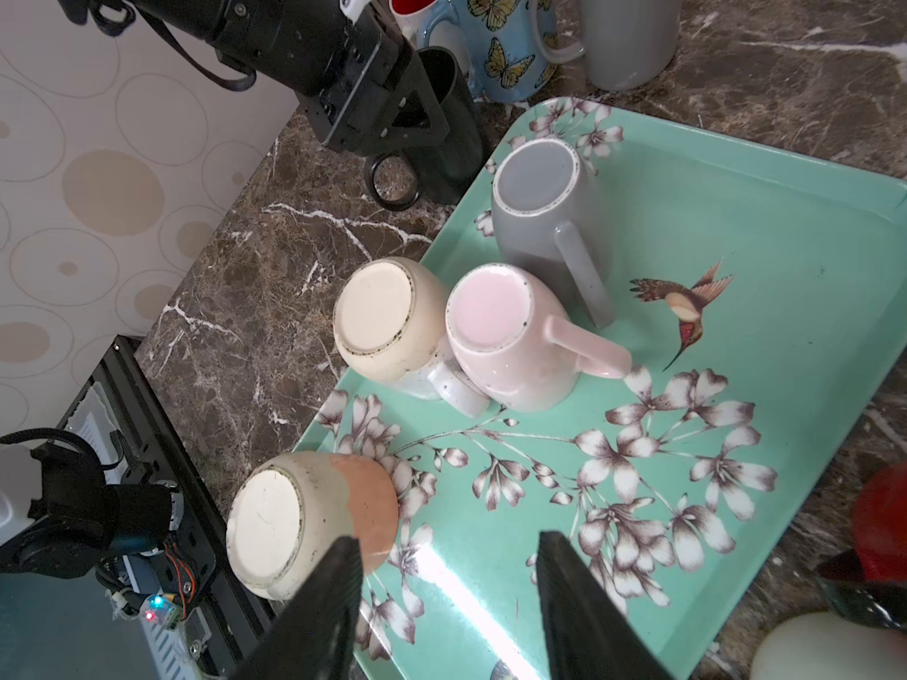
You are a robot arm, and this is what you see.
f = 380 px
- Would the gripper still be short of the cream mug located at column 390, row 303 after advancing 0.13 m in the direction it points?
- yes
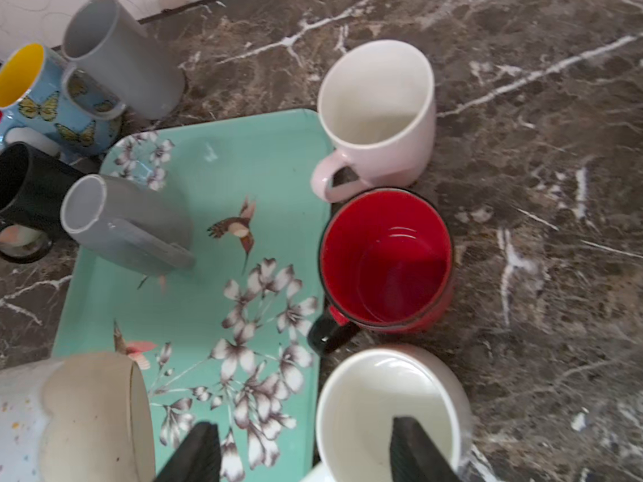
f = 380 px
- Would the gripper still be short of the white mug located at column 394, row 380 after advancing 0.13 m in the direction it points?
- no
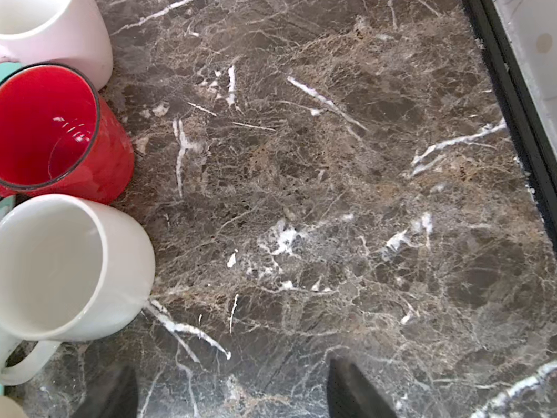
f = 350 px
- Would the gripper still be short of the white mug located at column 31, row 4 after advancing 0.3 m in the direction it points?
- no
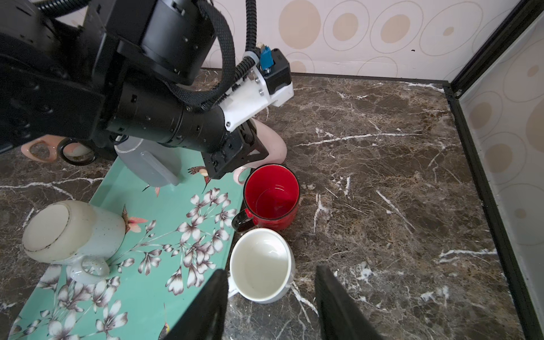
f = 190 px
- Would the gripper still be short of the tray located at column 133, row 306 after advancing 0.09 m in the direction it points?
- yes
